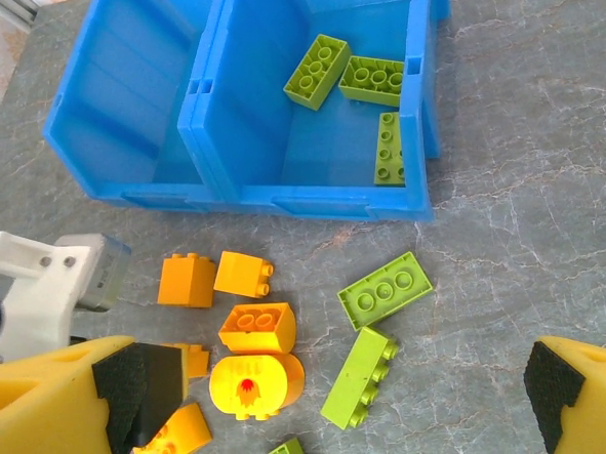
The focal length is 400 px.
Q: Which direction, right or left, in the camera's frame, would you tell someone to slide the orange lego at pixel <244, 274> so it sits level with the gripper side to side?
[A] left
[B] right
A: [B] right
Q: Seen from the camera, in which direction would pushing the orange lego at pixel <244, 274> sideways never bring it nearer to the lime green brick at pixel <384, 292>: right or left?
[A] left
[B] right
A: [A] left
